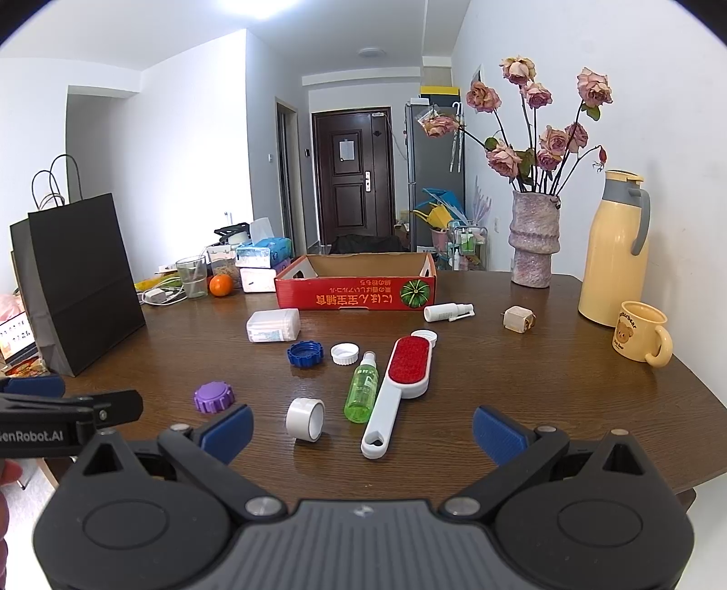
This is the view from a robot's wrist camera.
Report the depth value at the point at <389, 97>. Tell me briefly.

Looking through the camera, the point at <389, 97> is about 406.0 cm away.

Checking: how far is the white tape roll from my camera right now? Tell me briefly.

Seen from the camera, the white tape roll lies at a depth of 32.8 cm.

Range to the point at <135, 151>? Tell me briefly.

Relative to the camera, the point at <135, 151> sits at a depth of 265.2 cm.

